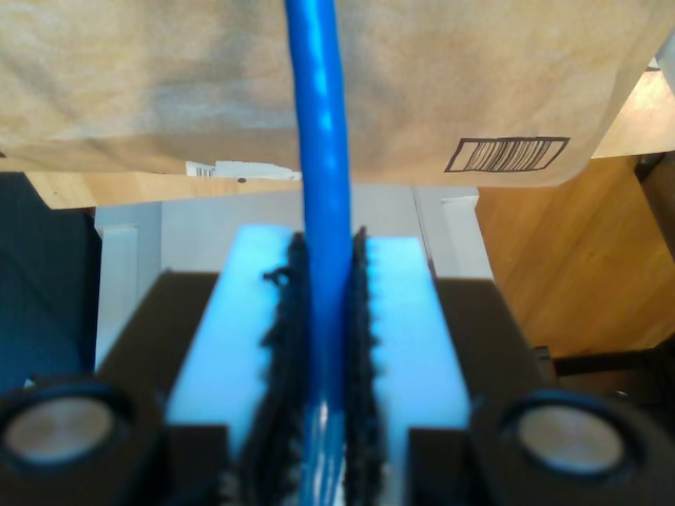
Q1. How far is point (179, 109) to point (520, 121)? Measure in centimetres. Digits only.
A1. 20.2

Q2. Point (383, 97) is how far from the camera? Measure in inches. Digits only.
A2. 14.6

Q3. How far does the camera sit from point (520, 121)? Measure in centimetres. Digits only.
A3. 39.3

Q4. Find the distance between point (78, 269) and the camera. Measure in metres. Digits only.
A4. 1.581

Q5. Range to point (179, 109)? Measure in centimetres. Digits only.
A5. 36.0

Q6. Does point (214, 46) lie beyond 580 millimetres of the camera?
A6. no

